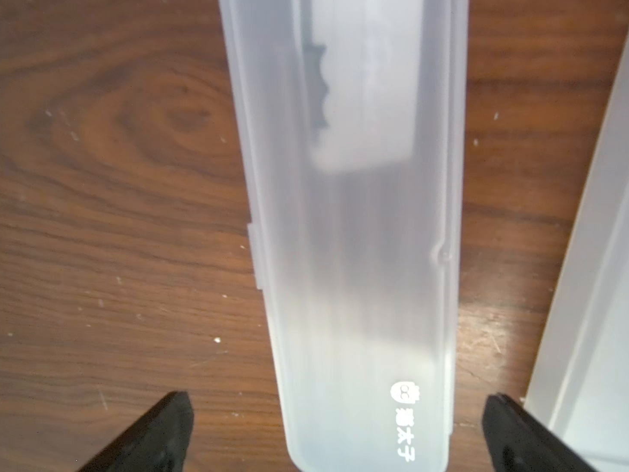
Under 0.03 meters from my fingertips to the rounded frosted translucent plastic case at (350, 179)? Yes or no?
no

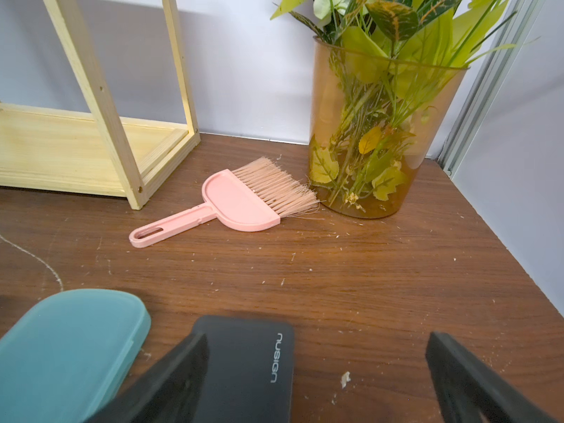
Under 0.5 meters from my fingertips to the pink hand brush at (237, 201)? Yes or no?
yes

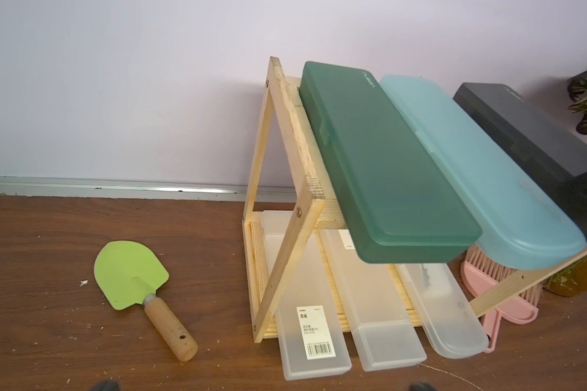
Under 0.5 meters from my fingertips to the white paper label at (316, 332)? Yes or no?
yes

